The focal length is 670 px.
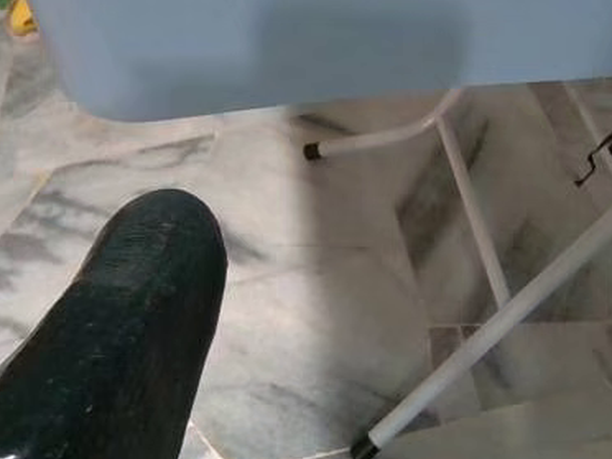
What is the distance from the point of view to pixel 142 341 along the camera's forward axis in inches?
2.74

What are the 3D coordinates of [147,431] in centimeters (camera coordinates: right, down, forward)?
(-1.6, 2.1, 7.1)

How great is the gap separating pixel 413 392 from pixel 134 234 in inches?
27.33

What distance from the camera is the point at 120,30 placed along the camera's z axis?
13.4 centimetres

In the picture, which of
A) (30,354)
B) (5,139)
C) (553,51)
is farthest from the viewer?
(5,139)

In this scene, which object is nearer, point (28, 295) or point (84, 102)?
point (84, 102)

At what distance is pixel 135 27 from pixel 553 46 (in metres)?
0.090

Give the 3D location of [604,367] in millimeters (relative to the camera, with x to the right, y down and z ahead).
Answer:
(378, 177, 798)

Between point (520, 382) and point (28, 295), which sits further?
point (28, 295)

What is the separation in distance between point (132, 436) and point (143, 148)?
1036mm

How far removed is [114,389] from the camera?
65mm

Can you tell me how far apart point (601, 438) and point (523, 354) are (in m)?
0.133

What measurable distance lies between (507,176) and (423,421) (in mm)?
411

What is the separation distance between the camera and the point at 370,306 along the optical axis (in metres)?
0.863

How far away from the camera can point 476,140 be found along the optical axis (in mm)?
1032

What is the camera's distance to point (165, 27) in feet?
0.442

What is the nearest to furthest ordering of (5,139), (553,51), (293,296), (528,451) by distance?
(553,51) → (528,451) → (293,296) → (5,139)

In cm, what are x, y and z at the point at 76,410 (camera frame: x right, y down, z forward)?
(-2.0, 1.6, 6.1)

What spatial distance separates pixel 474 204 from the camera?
32.98 inches

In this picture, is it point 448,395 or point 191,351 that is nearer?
point 191,351

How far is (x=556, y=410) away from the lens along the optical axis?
77.3 centimetres

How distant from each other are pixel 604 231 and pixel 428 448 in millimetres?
328

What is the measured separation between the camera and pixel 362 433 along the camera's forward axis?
77.1 centimetres
